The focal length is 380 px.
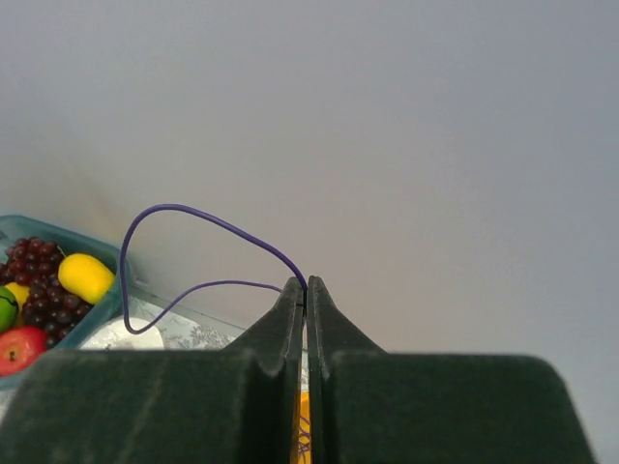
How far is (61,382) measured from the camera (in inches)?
1.27

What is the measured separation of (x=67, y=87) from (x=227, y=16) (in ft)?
0.78

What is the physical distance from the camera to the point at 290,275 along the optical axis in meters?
0.47

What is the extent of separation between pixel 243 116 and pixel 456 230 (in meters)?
0.21

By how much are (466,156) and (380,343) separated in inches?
11.56

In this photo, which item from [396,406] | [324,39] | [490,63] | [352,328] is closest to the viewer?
[396,406]

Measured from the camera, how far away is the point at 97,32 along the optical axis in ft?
1.10

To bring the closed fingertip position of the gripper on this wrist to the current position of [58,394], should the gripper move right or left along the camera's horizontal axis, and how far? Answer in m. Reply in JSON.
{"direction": "left", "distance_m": 0.020}

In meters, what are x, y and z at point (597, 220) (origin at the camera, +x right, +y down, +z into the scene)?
(0.203, -0.011, 0.265)

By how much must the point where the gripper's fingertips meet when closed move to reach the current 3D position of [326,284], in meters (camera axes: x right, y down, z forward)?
(0.021, 0.038, 0.303)

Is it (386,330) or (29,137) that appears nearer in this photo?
(386,330)

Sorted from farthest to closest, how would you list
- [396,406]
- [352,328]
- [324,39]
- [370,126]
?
[370,126] → [324,39] → [352,328] → [396,406]

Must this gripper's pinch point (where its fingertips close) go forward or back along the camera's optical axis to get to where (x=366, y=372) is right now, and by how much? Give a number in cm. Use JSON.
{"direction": "back", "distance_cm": 11.6}

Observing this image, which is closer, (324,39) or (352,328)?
(352,328)

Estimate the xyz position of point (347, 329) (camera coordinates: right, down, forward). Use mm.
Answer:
(9, 22, 92)

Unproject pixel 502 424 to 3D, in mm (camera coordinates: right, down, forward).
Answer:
(15, 15, 30)

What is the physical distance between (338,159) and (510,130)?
0.427 ft

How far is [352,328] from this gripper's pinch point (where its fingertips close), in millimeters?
57

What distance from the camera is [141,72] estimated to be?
346 millimetres

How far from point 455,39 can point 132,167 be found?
1.239ft

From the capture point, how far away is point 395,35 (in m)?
0.24

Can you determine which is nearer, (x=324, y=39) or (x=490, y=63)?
(x=490, y=63)

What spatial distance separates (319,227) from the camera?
390 mm

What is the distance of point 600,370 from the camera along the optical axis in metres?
0.36

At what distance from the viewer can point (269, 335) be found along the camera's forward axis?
0.286 ft

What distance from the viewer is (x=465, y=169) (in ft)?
0.92
